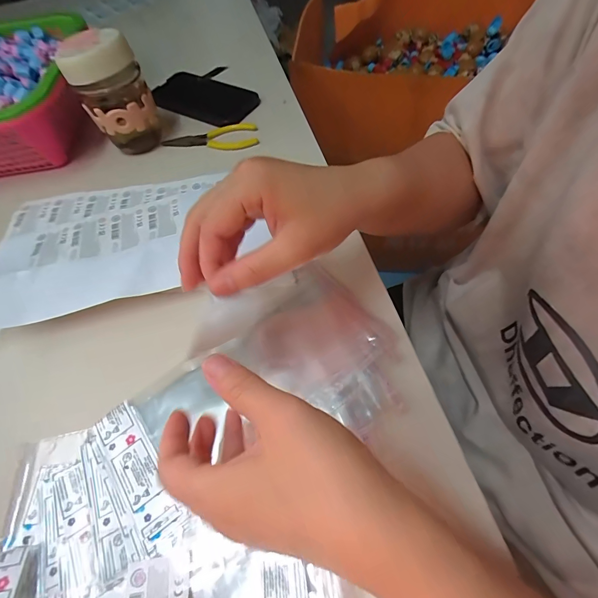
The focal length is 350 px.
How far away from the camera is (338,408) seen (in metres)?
0.274

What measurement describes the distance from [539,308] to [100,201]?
0.439 m

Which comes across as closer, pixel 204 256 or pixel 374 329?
pixel 204 256

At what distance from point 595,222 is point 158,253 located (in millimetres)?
347

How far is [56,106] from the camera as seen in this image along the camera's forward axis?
0.406m

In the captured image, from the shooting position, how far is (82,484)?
0.262 m

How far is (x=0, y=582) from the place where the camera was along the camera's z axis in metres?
0.221

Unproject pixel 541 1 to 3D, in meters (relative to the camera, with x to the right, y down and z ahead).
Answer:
(0.166, -0.204, 0.238)

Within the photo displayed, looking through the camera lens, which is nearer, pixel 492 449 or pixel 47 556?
pixel 47 556

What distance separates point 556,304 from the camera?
0.231 metres

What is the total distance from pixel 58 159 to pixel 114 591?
48.9 cm

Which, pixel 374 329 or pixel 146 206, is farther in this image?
pixel 146 206

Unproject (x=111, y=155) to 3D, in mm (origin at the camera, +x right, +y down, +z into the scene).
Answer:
(-253, -194, 469)

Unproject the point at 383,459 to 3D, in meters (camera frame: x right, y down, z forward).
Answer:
(0.063, 0.120, 0.261)

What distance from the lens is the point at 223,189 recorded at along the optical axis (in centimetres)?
21.1

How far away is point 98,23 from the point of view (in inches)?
31.46

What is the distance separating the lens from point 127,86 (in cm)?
41.5

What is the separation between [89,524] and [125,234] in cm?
26.1

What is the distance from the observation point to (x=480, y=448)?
32.3 cm

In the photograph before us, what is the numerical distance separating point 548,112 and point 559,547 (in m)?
0.349

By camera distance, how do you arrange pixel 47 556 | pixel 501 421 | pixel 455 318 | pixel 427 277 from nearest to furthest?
pixel 47 556 → pixel 501 421 → pixel 455 318 → pixel 427 277

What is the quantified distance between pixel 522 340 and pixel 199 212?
0.254m

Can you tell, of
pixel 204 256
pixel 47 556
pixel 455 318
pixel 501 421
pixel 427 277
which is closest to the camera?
pixel 204 256
